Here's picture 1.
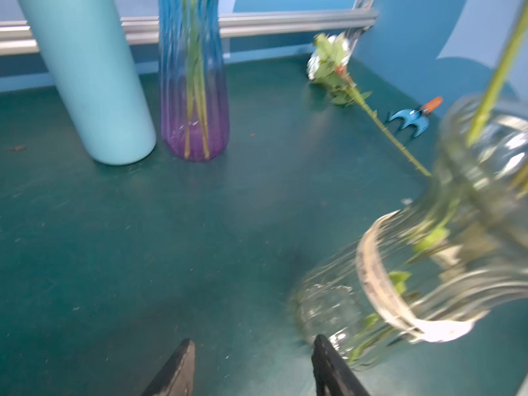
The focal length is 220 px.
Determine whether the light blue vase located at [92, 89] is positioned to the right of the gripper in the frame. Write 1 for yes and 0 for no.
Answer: 0
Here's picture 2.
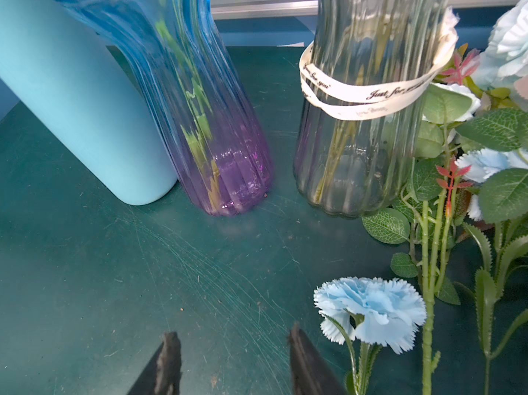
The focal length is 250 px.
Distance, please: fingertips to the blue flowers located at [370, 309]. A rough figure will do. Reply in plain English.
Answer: Straight-line range from the fingertips to the blue flowers located at [370, 309]: 0.12 meters.
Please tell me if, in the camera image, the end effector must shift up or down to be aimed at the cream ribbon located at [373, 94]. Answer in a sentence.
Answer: To line up on the cream ribbon located at [373, 94], the camera view shows the gripper should go up.
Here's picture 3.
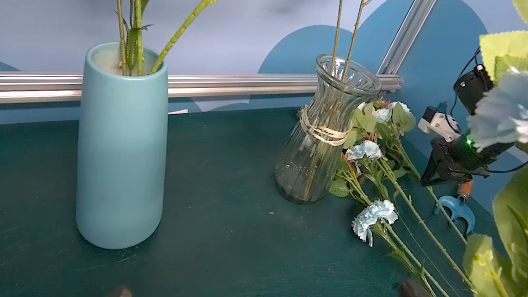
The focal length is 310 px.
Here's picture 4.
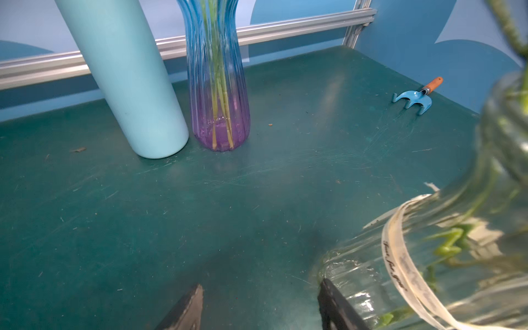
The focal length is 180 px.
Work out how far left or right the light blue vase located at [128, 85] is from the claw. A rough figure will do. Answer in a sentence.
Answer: The lateral offset of the light blue vase located at [128, 85] from the gripper fingertips is 0.16 meters left.
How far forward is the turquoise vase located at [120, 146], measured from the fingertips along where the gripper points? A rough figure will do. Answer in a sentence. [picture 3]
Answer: Ignoring sideways offset, the turquoise vase located at [120, 146] is ahead of the fingertips along the gripper's pointing direction by 0.18 meters.
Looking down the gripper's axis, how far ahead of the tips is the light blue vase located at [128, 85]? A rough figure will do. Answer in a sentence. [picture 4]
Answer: Along the tool axis, the light blue vase located at [128, 85] sits beyond the tool tip by 0.18 meters.
